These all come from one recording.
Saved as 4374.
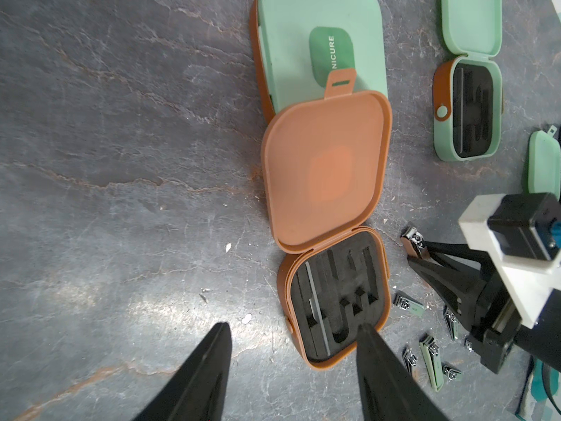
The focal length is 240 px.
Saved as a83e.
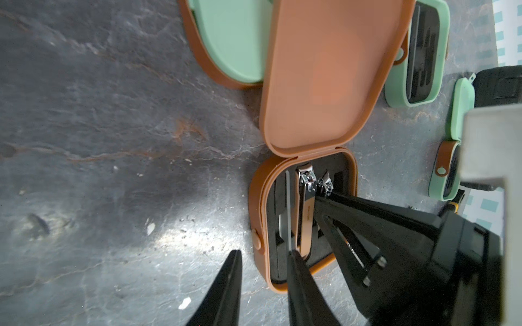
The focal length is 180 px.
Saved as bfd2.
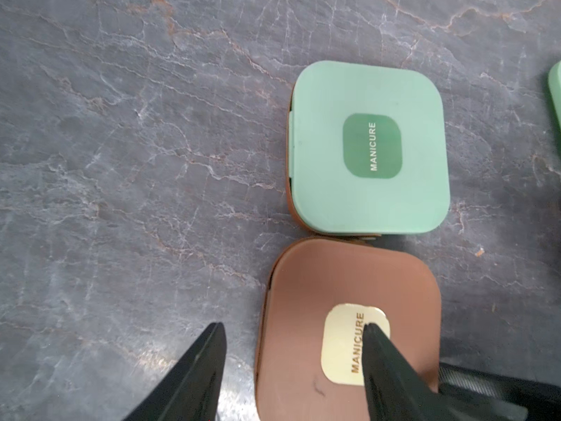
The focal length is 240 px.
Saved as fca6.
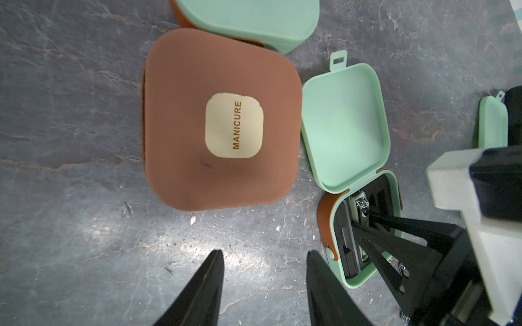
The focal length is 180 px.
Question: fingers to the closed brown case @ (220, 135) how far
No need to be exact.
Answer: 74 millimeters

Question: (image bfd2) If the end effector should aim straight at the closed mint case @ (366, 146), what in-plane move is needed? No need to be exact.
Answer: 48 millimeters right, 51 millimeters up

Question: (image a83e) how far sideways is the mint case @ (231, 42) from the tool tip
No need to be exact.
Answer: 15 millimeters left

